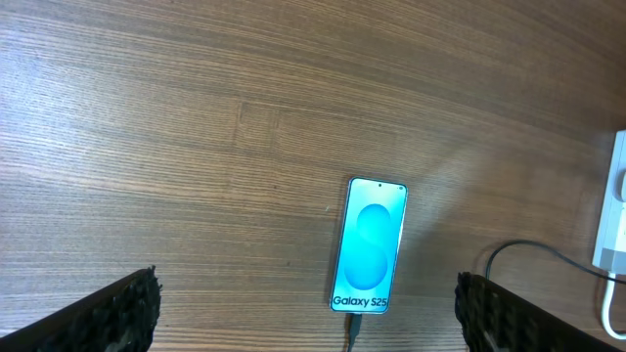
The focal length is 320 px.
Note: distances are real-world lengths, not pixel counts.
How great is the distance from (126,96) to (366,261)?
283 mm

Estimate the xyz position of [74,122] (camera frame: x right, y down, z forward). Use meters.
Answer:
(-0.203, -0.046, 0.267)

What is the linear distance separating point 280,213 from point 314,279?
0.081 metres

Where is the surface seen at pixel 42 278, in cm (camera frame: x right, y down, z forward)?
(-22.9, 8.6, 26.5)

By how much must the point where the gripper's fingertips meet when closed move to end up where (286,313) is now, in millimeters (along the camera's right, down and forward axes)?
(-28, 108, 234)

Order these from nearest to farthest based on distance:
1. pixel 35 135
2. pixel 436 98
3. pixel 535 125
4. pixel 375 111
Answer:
pixel 35 135 → pixel 375 111 → pixel 436 98 → pixel 535 125

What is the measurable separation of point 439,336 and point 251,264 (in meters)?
0.254

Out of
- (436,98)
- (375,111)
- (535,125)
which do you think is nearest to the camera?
(375,111)

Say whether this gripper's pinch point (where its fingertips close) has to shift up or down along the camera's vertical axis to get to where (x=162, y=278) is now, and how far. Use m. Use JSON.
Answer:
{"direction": "down", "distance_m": 0.060}

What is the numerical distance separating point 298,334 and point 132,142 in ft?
0.826

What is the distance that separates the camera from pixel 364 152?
13.61 inches

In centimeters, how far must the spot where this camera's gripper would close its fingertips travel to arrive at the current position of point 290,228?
23.3

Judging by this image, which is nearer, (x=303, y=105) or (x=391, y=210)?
(x=303, y=105)

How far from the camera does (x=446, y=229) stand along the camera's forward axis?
1.255ft

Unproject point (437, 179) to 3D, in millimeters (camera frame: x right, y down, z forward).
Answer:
(147, 3, 375)

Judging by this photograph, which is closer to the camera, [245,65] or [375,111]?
[245,65]

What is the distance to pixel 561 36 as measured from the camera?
422mm

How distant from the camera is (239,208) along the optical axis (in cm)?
31.0

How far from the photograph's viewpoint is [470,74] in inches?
15.04

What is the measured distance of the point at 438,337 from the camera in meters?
0.388

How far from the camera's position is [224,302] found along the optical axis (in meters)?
0.310

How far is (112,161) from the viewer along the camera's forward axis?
27.6 centimetres

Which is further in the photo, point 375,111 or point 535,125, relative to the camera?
point 535,125

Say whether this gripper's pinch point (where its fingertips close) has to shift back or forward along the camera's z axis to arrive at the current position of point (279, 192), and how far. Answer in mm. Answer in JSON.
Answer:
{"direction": "forward", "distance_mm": 225}

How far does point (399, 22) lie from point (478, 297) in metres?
0.337

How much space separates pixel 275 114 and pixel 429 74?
0.188 metres

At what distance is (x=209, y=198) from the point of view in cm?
30.2
